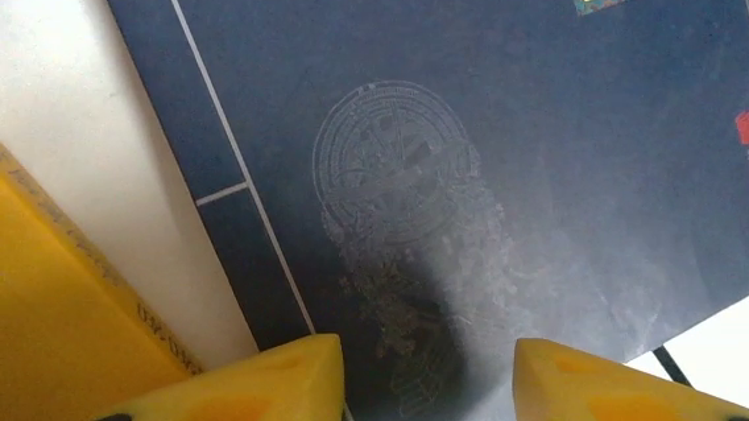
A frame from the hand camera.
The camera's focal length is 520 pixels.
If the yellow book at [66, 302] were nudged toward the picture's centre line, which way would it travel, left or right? Right
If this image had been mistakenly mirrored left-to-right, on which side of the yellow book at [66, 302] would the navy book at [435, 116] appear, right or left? Left
